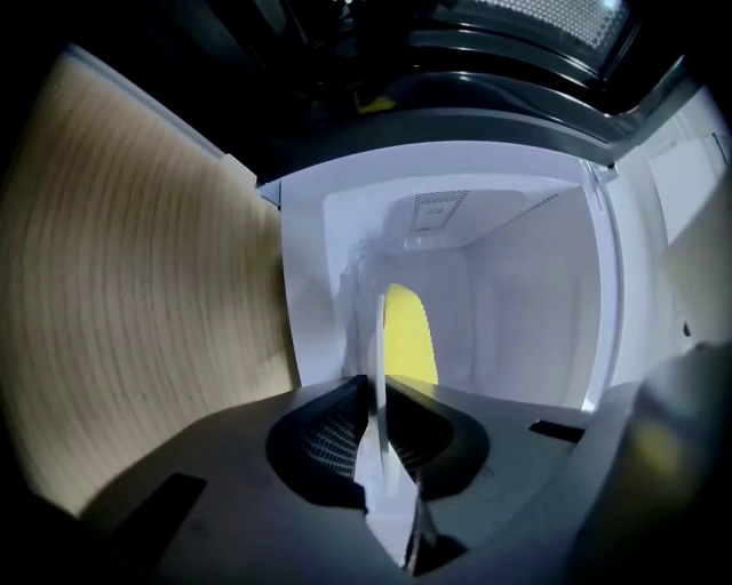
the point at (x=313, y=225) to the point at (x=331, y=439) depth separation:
2.6 centimeters
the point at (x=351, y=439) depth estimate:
8.3 centimeters
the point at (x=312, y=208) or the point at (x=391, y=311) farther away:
the point at (x=391, y=311)
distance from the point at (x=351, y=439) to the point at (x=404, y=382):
4.8 centimeters
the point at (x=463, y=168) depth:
7.7 centimeters
